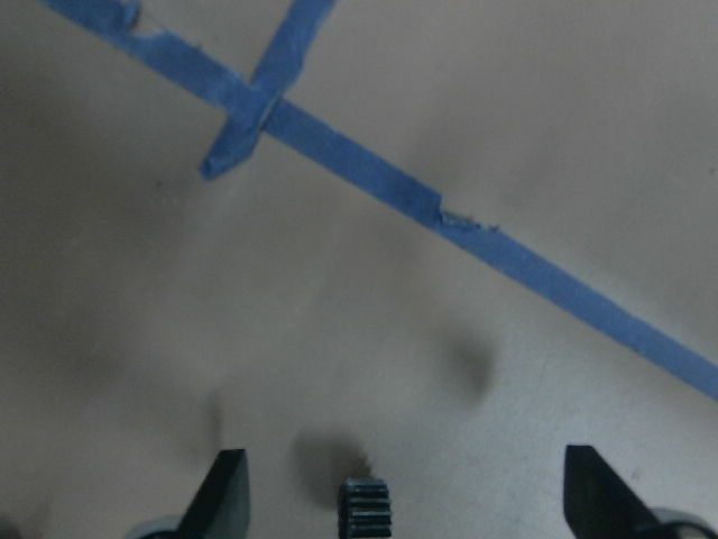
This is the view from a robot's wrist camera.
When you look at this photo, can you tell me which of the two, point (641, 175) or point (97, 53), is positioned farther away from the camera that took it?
point (641, 175)
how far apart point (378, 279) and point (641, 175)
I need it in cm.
roughly 8.4 cm
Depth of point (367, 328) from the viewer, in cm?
roughly 15.1 cm
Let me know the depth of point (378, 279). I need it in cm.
roughly 14.9 cm
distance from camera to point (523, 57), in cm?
roughly 14.1 cm
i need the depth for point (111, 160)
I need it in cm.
roughly 13.1 cm
